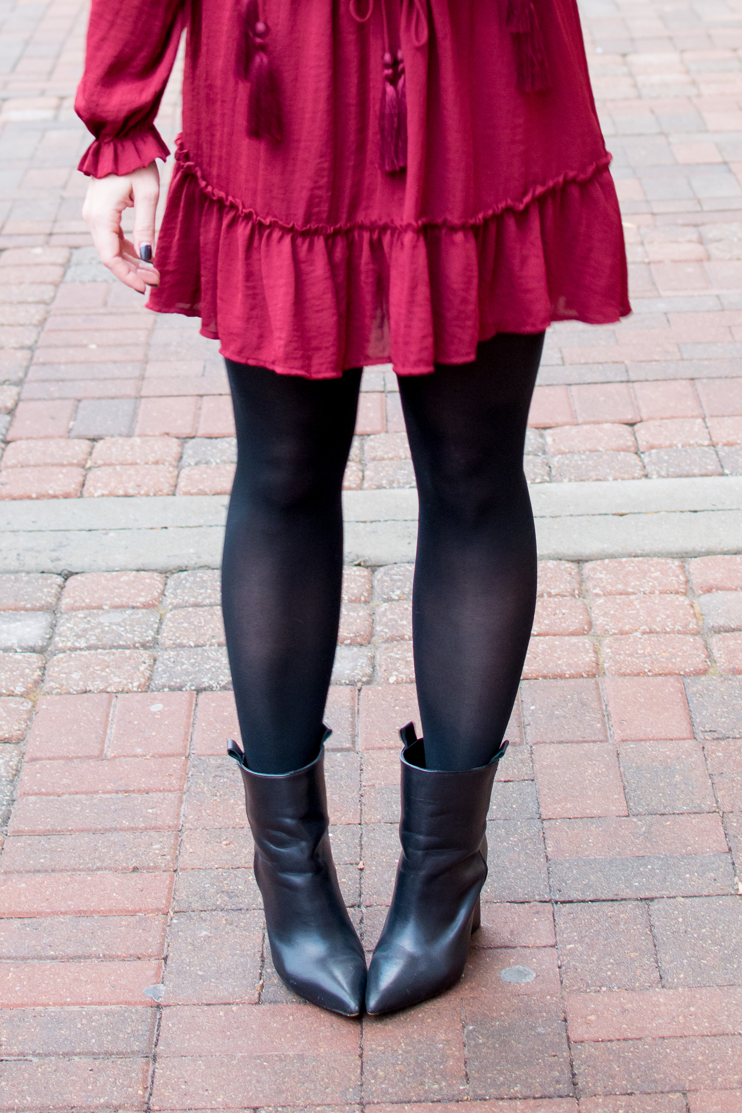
distance from camera to the burgundy tassel @ column 402, row 111? Tell me briefly.

Depth: 5.6 ft.

I'd like the distance from the camera to the black ankle boot @ column 433, row 880. Tell me briefly.

6.5 ft or so.

Judging by depth only, is the red brick @ column 633, row 837 nearer to the viewer than the ruffled cuff?

no

